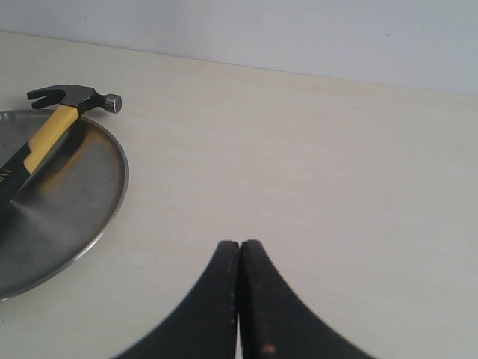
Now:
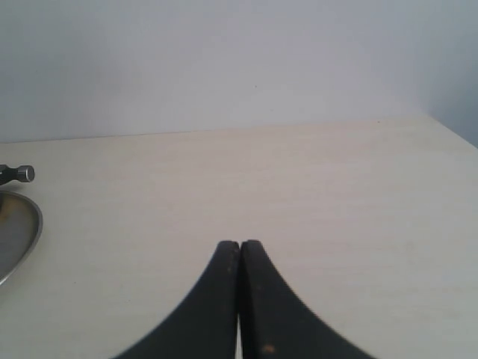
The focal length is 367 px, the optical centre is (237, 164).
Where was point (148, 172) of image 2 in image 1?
[237, 126]
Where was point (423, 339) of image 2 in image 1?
out of view
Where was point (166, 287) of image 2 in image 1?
hidden
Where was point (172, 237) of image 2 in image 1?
[258, 226]
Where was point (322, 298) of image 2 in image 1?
out of view
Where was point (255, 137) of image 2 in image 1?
[363, 100]
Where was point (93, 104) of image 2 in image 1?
[188, 23]
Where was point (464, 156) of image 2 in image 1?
out of view
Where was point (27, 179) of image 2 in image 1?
[114, 111]
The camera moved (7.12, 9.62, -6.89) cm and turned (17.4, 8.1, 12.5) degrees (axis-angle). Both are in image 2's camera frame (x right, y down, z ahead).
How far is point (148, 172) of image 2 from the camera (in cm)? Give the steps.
Match in image 1: (237, 126)
Lens distortion: small
Without the rotation = (237, 126) rotated by (-17.4, -8.1, -12.5) degrees = (188, 245)
Parallax in y = 245 - 172 = 73 px
Pixels from centre = 245 - 164 = 81 px
Depth = (focal length * move down - pixels from centre * move ahead) / parallax = (367 * 9.62 - 81 * (-6.89)) / 73 = (3530.54 - (-558.09)) / 73 = 4088.63 / 73 = 56.0 cm
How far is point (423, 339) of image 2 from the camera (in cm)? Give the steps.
Match in image 1: out of view, so can't triangulate
Depth by eye ~ 30.9 cm
